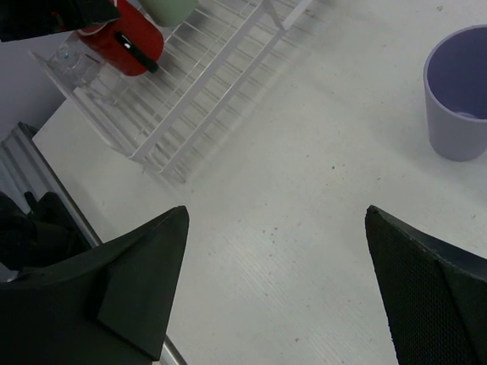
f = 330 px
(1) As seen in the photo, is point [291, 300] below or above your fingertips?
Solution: below
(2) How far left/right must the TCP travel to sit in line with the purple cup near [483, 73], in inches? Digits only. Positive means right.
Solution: 7.5
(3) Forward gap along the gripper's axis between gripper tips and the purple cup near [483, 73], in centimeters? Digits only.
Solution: 17.9
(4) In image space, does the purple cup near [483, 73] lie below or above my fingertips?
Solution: above
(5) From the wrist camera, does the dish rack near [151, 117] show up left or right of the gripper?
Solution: left
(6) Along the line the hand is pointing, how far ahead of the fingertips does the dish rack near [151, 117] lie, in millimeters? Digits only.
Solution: 313
